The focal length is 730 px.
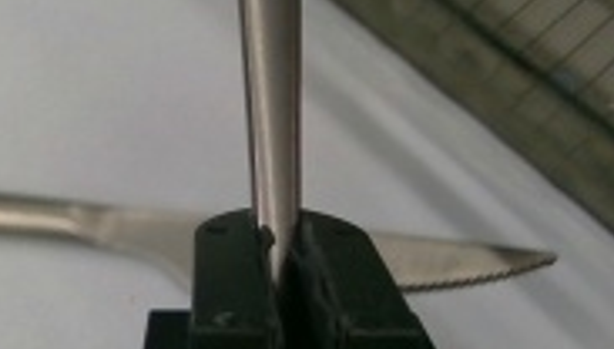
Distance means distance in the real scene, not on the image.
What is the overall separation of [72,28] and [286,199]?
14.8 centimetres

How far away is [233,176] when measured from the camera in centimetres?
20.3

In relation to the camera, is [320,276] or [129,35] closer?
[320,276]

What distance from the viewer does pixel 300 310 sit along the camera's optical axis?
89 mm

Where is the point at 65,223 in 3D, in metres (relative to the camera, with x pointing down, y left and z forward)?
(0.013, 0.065, 0.189)

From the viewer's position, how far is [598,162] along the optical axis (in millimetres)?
194

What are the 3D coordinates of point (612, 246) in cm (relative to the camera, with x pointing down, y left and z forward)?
(1.9, -7.9, 20.5)

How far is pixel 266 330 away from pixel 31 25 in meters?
0.177

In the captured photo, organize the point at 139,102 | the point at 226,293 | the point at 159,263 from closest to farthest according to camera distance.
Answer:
the point at 226,293
the point at 159,263
the point at 139,102

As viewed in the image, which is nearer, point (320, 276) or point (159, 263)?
point (320, 276)

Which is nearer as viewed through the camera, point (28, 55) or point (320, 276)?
point (320, 276)

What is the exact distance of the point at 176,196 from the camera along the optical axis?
198 mm

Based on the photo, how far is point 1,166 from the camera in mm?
196

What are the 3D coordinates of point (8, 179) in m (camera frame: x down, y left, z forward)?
(0.001, 0.083, 0.194)

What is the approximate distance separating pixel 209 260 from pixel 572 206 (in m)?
0.147

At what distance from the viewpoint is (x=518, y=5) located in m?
0.181

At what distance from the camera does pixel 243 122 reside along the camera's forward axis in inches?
8.27

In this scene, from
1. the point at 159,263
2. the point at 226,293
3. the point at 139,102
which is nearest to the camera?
the point at 226,293

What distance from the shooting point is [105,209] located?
0.192 meters

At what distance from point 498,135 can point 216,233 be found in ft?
0.458

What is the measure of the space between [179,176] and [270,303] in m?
0.126

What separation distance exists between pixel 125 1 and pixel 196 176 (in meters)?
0.065

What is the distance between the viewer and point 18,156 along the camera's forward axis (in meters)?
0.198
